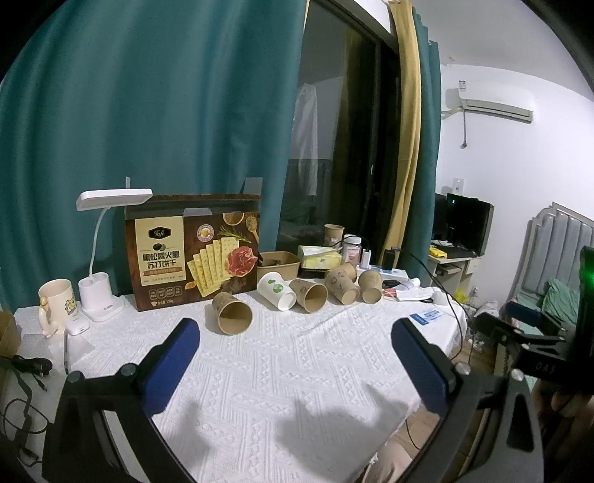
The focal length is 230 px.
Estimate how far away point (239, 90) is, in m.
0.503
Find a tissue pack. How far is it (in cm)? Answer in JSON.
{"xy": [321, 258], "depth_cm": 69.9}
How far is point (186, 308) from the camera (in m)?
0.482
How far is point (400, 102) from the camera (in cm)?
102.5
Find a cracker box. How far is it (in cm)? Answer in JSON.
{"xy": [193, 256], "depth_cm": 48.2}
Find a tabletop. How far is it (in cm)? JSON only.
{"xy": [297, 371], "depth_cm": 34.9}
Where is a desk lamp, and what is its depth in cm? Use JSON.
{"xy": [102, 282], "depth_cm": 38.4}
